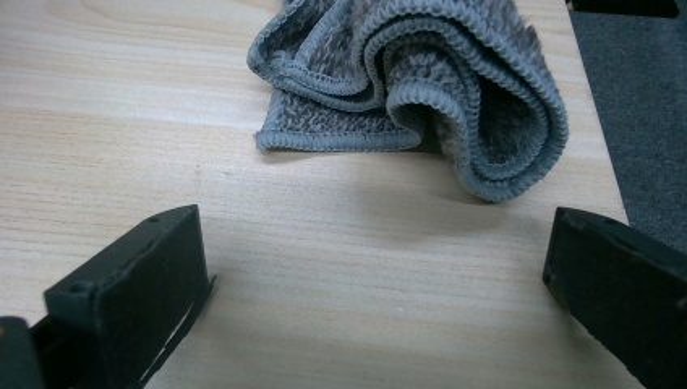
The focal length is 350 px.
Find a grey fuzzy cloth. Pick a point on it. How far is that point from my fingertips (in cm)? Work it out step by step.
Where the fingertips would meet: pixel (370, 214), depth ~ 11.2 cm
Grey fuzzy cloth: pixel (388, 70), depth ~ 8.8 cm
Ahead = object depth - fingertip depth = 8.8 - 11.2 = -2.4 cm
Right of the fingertips ~ 0.2 cm
Down from the fingertips ~ -3.7 cm
Straight-line distance = sqrt(ahead**2 + right**2 + down**2) = sqrt((-2.4)**2 + 0.2**2 + (-3.7)**2) = 4.4 cm
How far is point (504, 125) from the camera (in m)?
0.097
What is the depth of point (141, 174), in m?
0.113
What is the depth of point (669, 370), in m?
0.057
